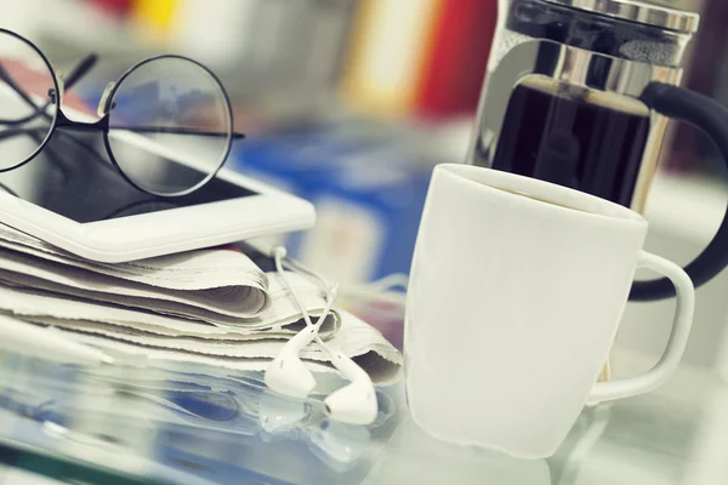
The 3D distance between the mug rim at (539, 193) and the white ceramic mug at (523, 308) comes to 58 millimeters.
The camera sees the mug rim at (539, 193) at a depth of 493 millimeters.
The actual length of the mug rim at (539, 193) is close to 77 millimeters.
